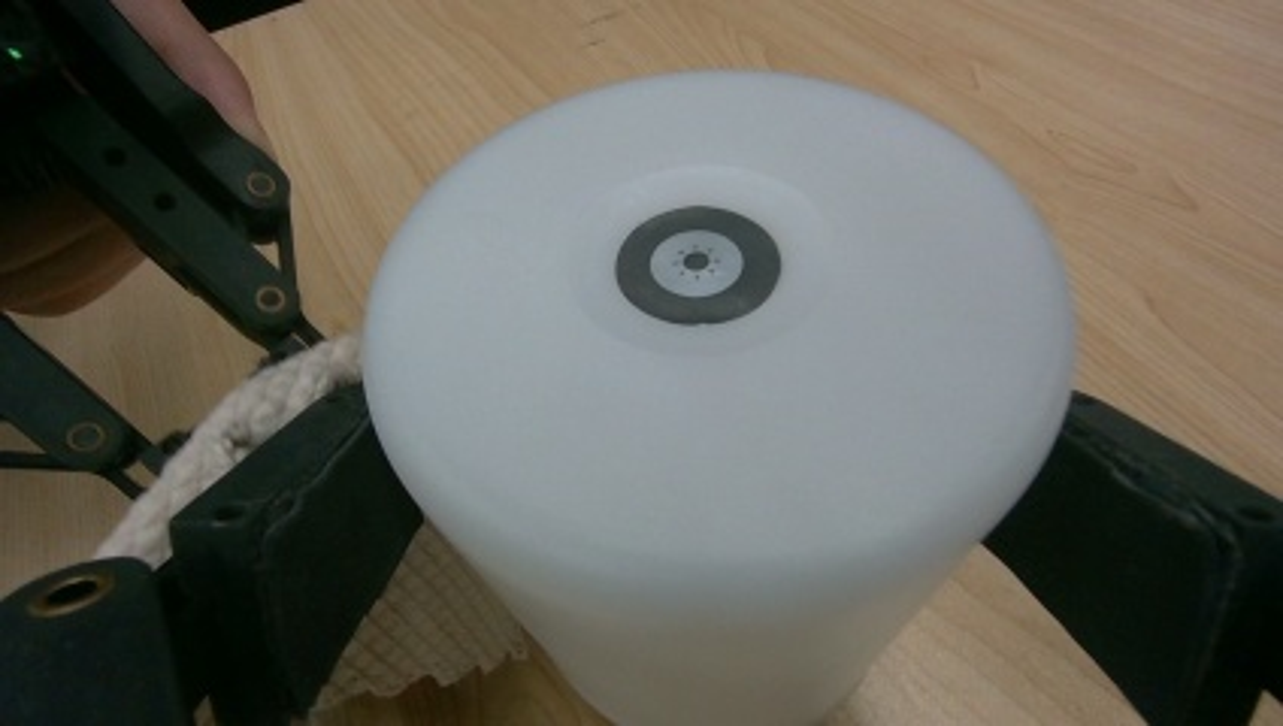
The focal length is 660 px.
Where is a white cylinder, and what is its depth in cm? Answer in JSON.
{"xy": [712, 379], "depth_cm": 6.3}
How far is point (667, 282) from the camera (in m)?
0.070
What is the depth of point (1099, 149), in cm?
25.8
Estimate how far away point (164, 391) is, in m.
0.234
